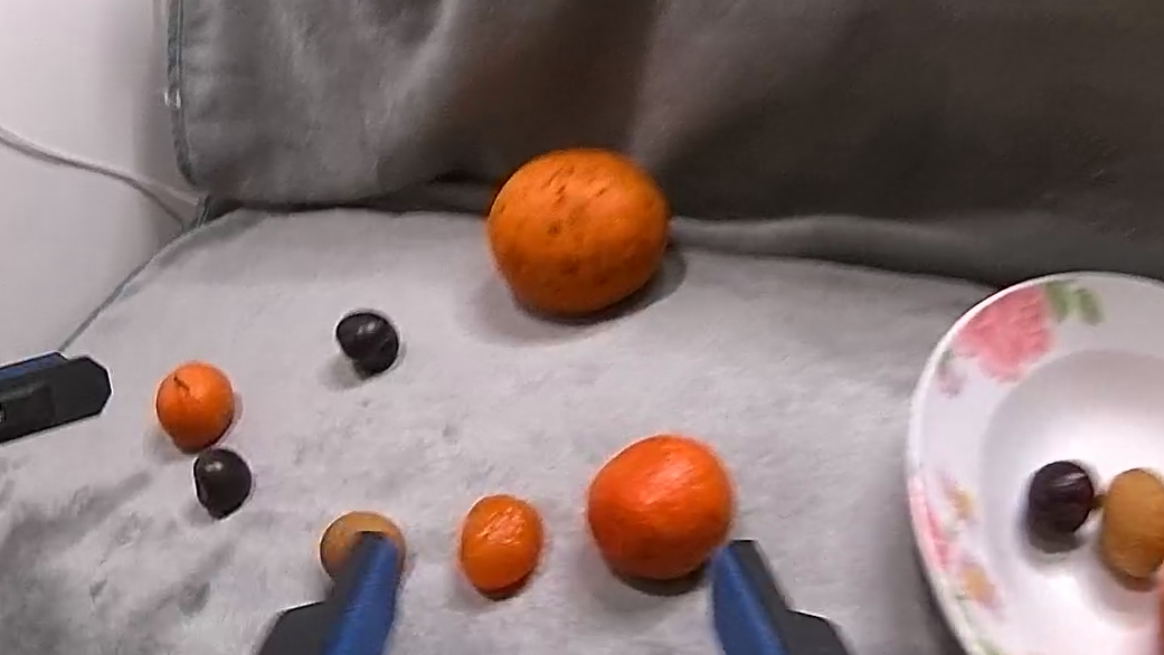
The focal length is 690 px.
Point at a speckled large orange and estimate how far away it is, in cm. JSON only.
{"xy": [578, 230], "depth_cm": 25.1}
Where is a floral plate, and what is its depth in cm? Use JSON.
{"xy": [1092, 364], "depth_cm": 17.8}
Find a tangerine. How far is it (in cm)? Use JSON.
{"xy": [659, 506], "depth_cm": 17.0}
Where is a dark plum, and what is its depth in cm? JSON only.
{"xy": [1061, 499], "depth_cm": 14.5}
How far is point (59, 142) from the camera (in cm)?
35.6
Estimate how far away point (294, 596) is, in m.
0.207
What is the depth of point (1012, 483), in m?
0.166
